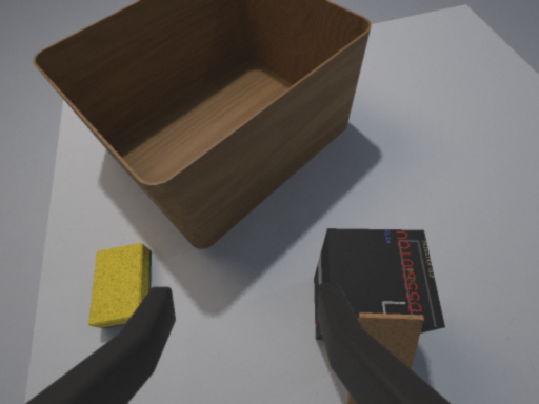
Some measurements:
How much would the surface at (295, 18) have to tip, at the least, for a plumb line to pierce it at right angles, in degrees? 90
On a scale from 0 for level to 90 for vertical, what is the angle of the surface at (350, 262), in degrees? 0
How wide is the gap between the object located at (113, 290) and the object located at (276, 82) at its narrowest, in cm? 4.7
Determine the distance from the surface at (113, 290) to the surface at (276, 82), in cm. 45.0
